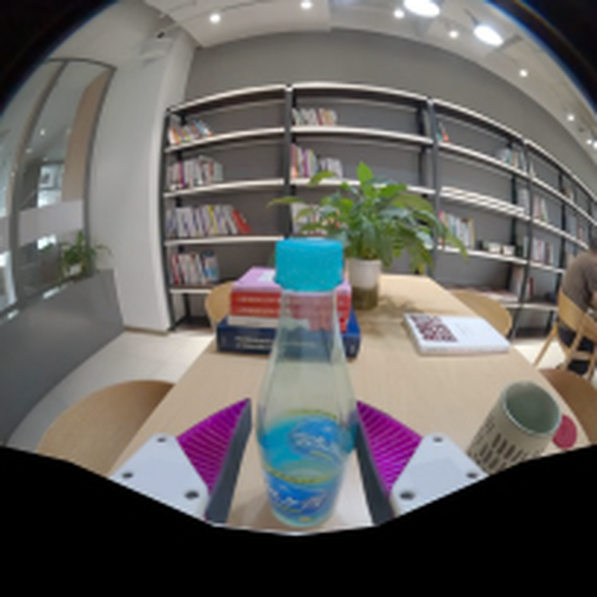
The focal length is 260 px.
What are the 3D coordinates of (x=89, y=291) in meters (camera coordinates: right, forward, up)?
(-1.797, 1.636, 0.074)

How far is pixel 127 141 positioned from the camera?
5.007 ft

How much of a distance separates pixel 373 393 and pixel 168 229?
2.191m

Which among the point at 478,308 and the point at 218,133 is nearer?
the point at 478,308

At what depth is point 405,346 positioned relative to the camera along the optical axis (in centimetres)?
46.8

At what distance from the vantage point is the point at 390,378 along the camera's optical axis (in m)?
0.370

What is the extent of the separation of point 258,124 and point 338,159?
0.732 meters

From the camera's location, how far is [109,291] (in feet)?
6.279

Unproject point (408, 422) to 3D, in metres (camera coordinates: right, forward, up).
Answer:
(0.140, 0.277, -0.158)

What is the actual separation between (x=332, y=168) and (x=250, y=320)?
1680 millimetres

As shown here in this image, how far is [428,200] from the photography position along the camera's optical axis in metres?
1.711

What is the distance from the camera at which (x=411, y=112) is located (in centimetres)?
156.6

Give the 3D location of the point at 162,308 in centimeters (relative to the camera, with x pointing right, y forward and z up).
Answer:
(-120.1, 203.6, -8.5)

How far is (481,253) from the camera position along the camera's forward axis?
1.614m

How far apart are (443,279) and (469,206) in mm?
721

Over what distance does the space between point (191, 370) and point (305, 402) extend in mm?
337

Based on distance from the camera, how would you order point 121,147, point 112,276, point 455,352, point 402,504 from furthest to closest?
point 112,276, point 121,147, point 455,352, point 402,504

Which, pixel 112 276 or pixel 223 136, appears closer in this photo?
pixel 223 136

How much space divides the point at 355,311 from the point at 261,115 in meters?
1.960

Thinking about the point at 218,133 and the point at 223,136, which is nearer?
the point at 223,136

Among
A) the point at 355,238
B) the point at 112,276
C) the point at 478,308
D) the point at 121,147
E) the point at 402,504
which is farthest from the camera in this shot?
the point at 112,276

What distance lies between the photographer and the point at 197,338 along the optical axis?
209.6cm

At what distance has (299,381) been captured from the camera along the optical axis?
117 millimetres
